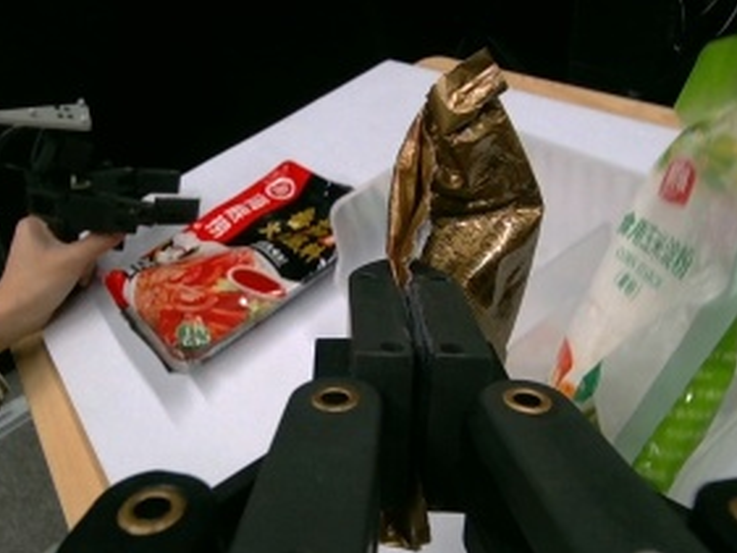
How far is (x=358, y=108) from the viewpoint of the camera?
64.4cm

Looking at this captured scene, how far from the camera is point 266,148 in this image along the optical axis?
2.071 ft

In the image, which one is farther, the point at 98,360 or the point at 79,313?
the point at 79,313

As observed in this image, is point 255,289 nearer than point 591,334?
No

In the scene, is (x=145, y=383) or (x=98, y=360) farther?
(x=98, y=360)

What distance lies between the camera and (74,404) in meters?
0.406

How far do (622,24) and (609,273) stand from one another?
1.651 metres

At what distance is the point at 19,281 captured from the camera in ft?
1.483

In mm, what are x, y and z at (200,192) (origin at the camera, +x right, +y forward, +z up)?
(-175, 589, 87)

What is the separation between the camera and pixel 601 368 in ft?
0.699

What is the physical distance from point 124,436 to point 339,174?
304 mm

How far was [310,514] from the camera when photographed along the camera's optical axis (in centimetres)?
5.3

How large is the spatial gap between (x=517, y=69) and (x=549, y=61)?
0.088 metres

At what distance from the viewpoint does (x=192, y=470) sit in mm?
339

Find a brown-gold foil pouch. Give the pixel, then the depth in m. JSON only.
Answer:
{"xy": [465, 197], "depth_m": 0.119}

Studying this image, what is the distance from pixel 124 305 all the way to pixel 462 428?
1.327ft

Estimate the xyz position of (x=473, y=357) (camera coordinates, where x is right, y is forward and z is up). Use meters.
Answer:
(0.014, 0.078, -0.011)

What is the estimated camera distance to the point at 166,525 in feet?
0.177
